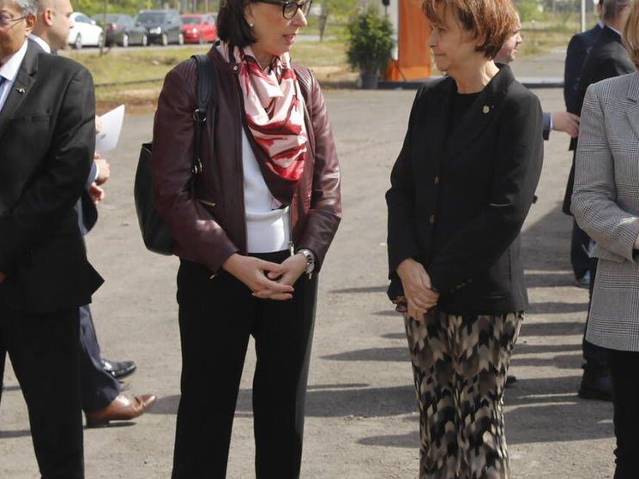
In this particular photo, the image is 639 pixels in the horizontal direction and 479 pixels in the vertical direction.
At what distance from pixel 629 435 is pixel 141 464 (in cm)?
258

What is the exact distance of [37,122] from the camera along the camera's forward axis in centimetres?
504

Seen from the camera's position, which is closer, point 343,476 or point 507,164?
point 507,164

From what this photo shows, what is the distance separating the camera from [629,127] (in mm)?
4588

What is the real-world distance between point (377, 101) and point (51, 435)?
1004 inches

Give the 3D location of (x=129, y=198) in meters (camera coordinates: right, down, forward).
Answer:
(-1.72, -0.38, 15.57)

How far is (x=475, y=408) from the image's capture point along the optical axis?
480cm

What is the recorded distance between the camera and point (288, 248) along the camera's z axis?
4943mm

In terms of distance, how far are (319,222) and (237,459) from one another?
6.56 ft

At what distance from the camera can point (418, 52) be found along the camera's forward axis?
35492 millimetres

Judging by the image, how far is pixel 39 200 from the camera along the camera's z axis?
16.4ft

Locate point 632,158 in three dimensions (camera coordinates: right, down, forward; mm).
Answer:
(858, -222, 4568)

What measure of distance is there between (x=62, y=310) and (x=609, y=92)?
1.74 metres

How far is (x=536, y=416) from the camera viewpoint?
7.35 m

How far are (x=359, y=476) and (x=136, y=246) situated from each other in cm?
641

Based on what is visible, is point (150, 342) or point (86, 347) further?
point (150, 342)

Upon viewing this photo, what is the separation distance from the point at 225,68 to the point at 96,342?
3.06 m

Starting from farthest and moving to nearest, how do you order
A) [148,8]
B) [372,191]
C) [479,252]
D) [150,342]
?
[148,8], [372,191], [150,342], [479,252]

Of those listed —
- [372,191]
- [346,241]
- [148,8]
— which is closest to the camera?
[346,241]

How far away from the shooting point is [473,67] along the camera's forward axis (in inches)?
186

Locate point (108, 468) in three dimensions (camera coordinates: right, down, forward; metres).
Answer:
(-0.80, 0.87, 6.61)

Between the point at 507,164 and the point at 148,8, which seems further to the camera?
the point at 148,8

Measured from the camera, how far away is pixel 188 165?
484cm
